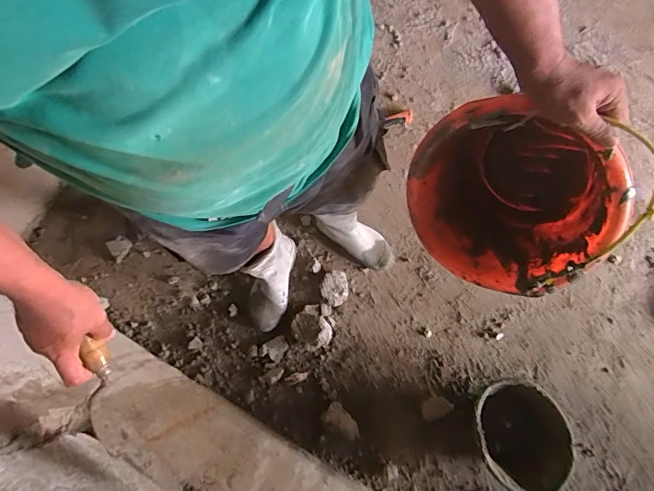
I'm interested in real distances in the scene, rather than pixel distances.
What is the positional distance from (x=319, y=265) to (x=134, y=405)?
1.942ft

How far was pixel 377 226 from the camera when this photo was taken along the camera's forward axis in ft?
4.228

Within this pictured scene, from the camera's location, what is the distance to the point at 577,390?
3.636ft

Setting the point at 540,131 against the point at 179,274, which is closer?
the point at 540,131

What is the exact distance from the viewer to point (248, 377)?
1.203 metres

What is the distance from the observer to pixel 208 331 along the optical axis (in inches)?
49.31

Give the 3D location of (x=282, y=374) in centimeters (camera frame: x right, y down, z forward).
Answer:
(-12.2, 36.1, 119.6)

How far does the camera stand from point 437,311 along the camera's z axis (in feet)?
3.980

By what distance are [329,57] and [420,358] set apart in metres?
1.032

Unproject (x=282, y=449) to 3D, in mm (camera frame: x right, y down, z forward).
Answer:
(-106, 499, 1041)

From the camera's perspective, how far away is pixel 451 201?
2.428 feet

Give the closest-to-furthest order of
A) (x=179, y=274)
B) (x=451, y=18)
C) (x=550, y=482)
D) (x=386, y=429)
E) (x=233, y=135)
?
(x=233, y=135), (x=550, y=482), (x=386, y=429), (x=179, y=274), (x=451, y=18)

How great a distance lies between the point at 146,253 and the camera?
1309mm

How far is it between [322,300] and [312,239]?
7.52 inches

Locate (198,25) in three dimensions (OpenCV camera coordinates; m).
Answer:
(-0.067, -0.116, 0.227)

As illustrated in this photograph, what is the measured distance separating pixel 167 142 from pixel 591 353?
1258mm

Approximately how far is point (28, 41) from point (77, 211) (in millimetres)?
1326

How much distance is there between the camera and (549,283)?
0.565 meters

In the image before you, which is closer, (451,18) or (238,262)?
(238,262)

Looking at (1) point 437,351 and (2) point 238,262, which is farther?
(1) point 437,351

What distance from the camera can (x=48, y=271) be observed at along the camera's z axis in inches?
18.31

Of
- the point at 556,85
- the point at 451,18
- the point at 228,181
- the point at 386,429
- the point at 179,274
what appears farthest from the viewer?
the point at 451,18

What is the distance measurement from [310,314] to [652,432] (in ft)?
3.166
